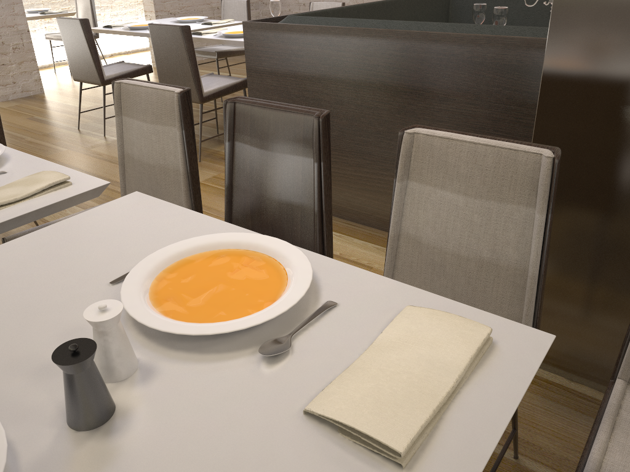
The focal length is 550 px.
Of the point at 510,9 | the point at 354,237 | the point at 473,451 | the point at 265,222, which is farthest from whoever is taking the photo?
the point at 510,9

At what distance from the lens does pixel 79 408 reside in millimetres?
662

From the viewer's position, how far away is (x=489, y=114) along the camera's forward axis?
87.7 inches

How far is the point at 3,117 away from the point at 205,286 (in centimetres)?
506

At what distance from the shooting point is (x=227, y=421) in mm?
679

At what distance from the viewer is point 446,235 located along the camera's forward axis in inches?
50.6

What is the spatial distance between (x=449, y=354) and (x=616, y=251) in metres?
1.04

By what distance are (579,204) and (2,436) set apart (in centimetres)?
148

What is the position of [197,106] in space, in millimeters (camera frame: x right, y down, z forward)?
(-1133, -1026, 5243)

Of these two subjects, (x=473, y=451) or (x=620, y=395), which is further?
(x=620, y=395)

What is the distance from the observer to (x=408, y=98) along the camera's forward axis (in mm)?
2424

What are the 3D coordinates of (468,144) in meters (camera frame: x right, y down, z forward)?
(0.34, -0.15, 1.21)

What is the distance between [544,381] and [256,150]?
1193 millimetres

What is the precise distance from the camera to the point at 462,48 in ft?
7.22

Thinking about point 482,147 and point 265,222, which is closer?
point 482,147

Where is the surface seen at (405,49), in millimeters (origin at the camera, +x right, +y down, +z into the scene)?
(391, -706, 2349)

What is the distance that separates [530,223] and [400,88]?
139 centimetres

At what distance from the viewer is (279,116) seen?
4.97ft

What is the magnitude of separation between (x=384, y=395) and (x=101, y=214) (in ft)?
2.74

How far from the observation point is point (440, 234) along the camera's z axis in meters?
1.29

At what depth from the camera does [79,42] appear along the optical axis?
4209 mm

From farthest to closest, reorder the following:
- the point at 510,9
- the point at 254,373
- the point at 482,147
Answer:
the point at 510,9, the point at 482,147, the point at 254,373

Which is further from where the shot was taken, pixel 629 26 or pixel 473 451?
pixel 629 26
